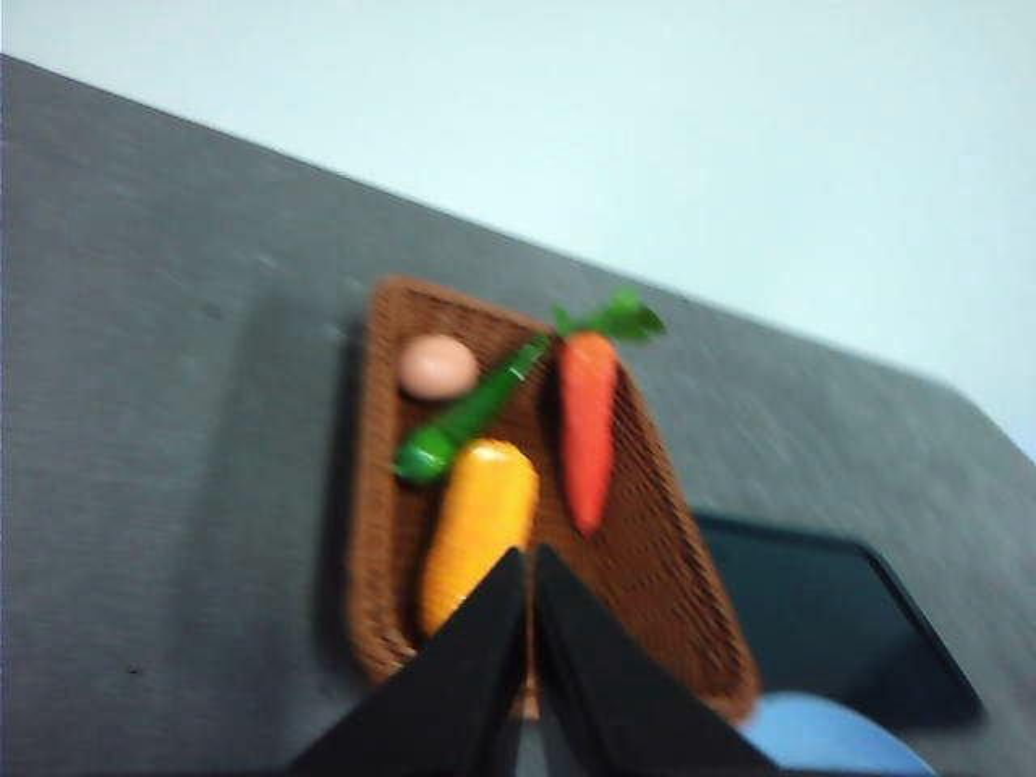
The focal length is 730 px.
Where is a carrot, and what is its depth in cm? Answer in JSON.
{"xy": [586, 424], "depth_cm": 48.0}
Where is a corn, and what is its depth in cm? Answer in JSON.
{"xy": [475, 526], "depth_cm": 35.6}
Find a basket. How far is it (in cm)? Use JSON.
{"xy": [656, 560], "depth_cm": 41.8}
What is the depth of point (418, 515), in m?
0.41
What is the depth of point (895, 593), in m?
0.59
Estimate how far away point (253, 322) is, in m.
0.49
